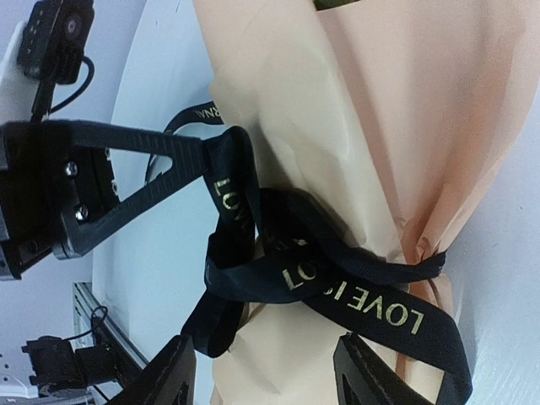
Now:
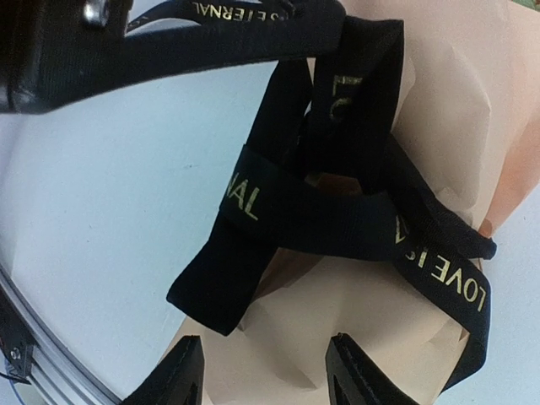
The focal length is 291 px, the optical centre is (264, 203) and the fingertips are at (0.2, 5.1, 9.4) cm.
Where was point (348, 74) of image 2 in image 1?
[219, 179]
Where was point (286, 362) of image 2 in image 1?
[259, 374]
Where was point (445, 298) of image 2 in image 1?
[365, 324]
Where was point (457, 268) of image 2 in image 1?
[377, 296]
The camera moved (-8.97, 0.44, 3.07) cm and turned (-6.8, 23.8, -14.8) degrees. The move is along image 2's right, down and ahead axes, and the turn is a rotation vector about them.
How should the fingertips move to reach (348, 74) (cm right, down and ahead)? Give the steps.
Match in image 1: (219, 179)
Lens distortion: significant, but it mostly cancels in the depth
Without the rotation = (219, 179) rotated by (6.8, -23.8, 14.8) degrees = (92, 106)
Shift in x = 92 - 348 = -256 px
Pixels from centre = 92 - 264 = -172 px
Depth = (focal length · move right - pixels from centre · move ahead) / shift = (291 · (-8.97) - (-172) · 3.07) / (-256) = (-2610.27 - (-528.04)) / (-256) = -2082.23 / (-256) = 8.1 cm
Right of the camera ≈ 2.6 cm
Down from the camera ≈ -4.0 cm
From the fingertips = (right, down, depth) - fingertips = (2.6, -4.0, 8.1) - (0.2, 5.1, 9.4) = (2.4, -9.1, -1.3) cm
Between the fingers? no
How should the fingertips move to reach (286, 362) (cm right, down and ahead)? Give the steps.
Match in image 1: (259, 374)
Lens distortion: significant, but it mostly cancels in the depth
Without the rotation = (259, 374) rotated by (6.8, -23.8, 14.8) degrees = (91, 325)
Shift in x = 91 - 286 = -195 px
Pixels from centre = 91 - 264 = -173 px
Depth = (focal length · move right - pixels from centre · move ahead) / shift = (291 · (-8.97) - (-173) · 3.07) / (-195) = (-2610.27 - (-531.11)) / (-195) = -2079.16 / (-195) = 10.7 cm
Right of the camera ≈ 0.9 cm
Down from the camera ≈ 6.5 cm
From the fingertips = (right, down, depth) - fingertips = (0.9, 6.5, 10.7) - (0.2, 5.1, 9.4) = (0.7, 1.4, 1.3) cm
Between the fingers? no
